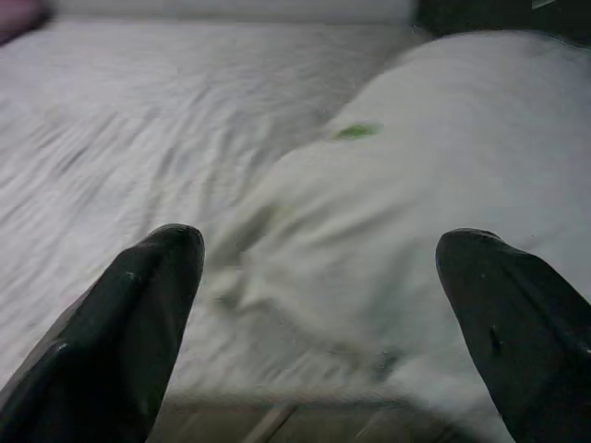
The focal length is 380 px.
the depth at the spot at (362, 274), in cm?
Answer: 27.9 centimeters
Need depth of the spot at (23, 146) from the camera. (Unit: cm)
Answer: 57.8 centimeters
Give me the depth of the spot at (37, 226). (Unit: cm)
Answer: 43.2 centimeters
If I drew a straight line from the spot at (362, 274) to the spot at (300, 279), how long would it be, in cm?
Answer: 5.4 centimeters
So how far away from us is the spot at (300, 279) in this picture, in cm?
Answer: 30.6 centimeters
